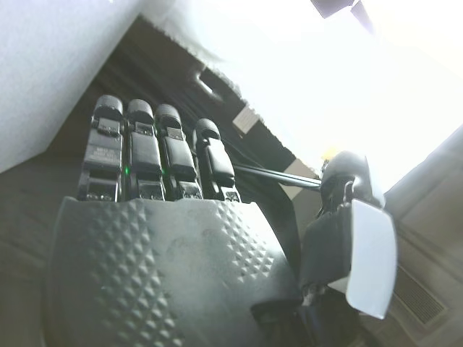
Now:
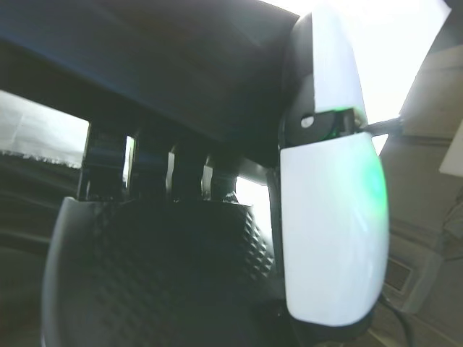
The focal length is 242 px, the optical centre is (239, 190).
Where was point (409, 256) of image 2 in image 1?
[446, 292]
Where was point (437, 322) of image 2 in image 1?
out of view
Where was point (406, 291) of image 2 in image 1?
[431, 327]
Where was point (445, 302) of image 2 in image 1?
out of view
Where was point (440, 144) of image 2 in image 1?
out of view
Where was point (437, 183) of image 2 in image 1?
out of view
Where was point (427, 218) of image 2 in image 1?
out of view
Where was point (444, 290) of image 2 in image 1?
out of view
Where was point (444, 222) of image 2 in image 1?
out of view
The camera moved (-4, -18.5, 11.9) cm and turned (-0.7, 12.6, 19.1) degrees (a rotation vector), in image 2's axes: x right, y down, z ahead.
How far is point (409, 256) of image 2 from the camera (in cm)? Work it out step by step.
Same point in image 1: (446, 292)
Lens distortion: too large to triangulate
Depth by eye ~ 132.6 cm
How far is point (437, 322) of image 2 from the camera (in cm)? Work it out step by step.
Same point in image 1: out of view, so can't triangulate
Depth by eye ~ 130.8 cm
